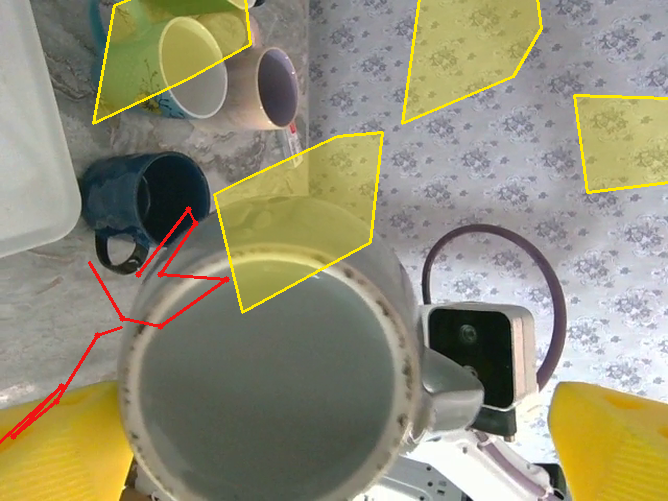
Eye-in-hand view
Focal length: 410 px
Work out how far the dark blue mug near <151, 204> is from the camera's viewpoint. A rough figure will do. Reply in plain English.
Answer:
Measured from the camera, the dark blue mug near <151, 204> is 43 cm away.
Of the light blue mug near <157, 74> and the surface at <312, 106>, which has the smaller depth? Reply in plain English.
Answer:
Measured from the camera, the closer of the light blue mug near <157, 74> and the surface at <312, 106> is the light blue mug near <157, 74>.
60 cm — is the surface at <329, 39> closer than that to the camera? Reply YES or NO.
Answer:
NO
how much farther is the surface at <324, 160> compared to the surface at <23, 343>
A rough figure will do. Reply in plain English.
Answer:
How much farther the surface at <324, 160> is than the surface at <23, 343> from the camera: 49 cm.
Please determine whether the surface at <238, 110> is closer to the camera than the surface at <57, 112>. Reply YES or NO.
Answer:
NO
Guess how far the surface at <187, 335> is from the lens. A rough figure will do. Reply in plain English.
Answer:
From the lens, the surface at <187, 335> is about 8 cm away.
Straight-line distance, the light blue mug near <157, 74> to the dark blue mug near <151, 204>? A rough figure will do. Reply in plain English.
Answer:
The segment joining the light blue mug near <157, 74> and the dark blue mug near <151, 204> has a length of 15 cm.
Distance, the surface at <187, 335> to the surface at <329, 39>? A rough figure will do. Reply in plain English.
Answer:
The straight-line distance between the surface at <187, 335> and the surface at <329, 39> is 83 cm.
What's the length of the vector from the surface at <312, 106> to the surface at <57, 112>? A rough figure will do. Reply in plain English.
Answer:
Measured in 3D, the distance from the surface at <312, 106> to the surface at <57, 112> is 55 cm.
